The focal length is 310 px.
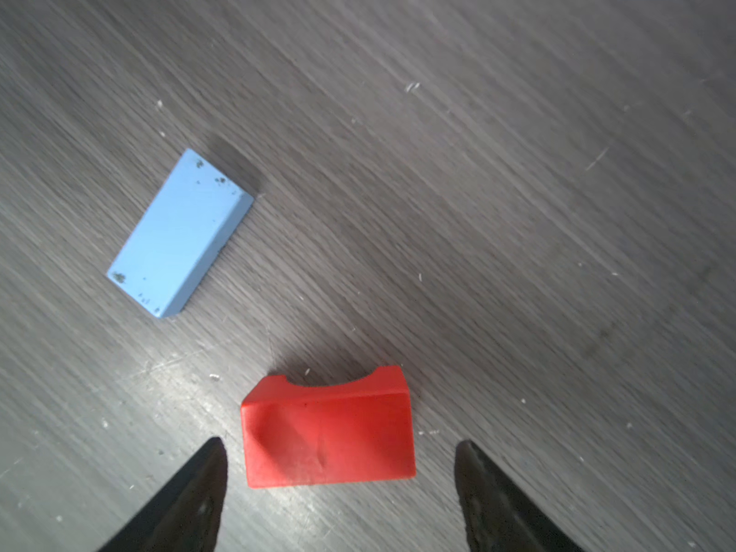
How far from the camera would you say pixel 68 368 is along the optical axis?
0.132 meters

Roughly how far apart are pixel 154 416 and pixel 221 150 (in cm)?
11.6

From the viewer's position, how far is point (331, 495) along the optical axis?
0.442 ft

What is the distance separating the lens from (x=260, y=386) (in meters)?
0.119

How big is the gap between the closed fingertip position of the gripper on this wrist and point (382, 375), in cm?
3.4

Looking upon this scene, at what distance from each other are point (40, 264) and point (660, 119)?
273mm

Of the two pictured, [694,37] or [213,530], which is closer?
[213,530]

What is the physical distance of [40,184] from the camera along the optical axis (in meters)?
0.130

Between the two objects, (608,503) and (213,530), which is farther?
(608,503)

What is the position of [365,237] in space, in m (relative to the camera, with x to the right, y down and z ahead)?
(-0.002, -0.015, 0.133)

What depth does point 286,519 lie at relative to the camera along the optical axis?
135 mm

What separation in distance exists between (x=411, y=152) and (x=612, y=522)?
6.59 inches

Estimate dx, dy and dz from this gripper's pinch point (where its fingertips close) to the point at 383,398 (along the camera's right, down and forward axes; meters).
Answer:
(0.013, -0.013, 0.008)

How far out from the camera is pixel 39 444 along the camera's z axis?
133 mm

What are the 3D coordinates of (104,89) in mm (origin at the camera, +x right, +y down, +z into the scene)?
(-118, -79, 130)

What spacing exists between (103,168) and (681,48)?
0.245 m

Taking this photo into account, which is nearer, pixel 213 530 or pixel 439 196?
pixel 213 530

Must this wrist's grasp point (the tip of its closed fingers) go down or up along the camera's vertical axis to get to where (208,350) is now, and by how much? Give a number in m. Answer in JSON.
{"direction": "up", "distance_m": 0.020}

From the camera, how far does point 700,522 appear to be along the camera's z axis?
5.40 inches

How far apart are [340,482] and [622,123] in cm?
16.7

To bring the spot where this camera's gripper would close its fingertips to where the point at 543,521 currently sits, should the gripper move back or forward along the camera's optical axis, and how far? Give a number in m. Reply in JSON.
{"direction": "back", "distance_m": 0.029}

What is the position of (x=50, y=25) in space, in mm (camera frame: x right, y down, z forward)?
(-144, -106, 129)

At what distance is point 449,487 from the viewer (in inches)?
5.34

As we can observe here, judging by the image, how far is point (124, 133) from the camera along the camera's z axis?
131mm

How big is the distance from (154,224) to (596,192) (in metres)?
0.178
